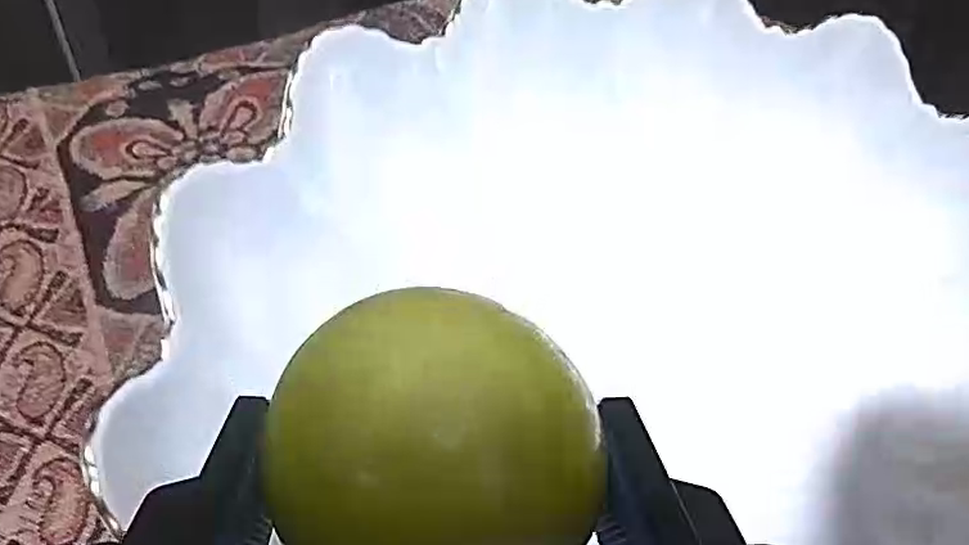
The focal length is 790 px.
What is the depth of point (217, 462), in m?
0.096
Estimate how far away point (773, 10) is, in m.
0.501
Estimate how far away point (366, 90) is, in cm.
21.8
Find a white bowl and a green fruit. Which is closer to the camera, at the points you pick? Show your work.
White bowl: at (815, 273), depth ≈ 23.9 cm
Green fruit: at (429, 435), depth ≈ 8.9 cm
Depths: 8.9 < 23.9
Answer: green fruit
